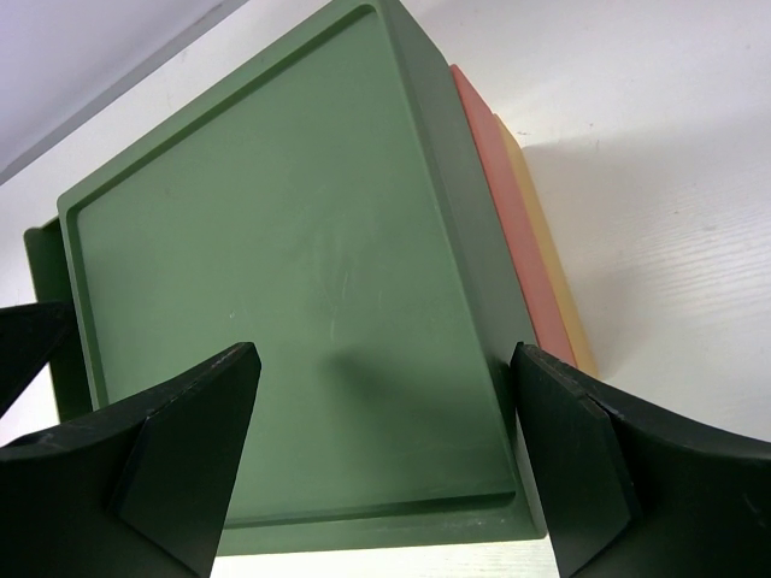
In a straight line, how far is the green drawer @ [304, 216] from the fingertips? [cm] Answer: 5.5
